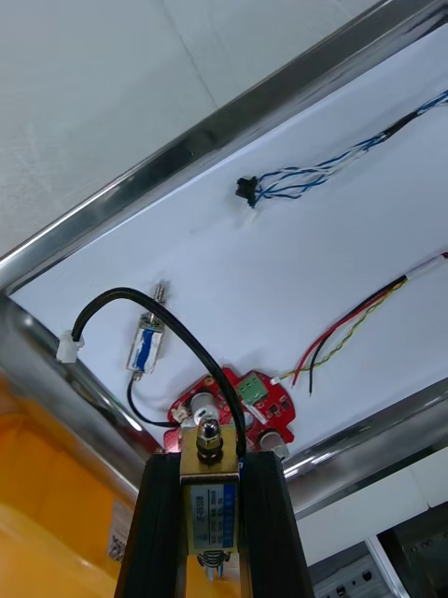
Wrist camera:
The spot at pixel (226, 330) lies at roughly 8.9in from the camera.
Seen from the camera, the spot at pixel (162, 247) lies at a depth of 7.9in.
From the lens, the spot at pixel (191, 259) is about 8.1in away.
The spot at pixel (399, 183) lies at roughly 7.9in from the camera.
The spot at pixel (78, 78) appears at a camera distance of 6.6in.
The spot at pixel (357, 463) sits 10.2in from the camera.
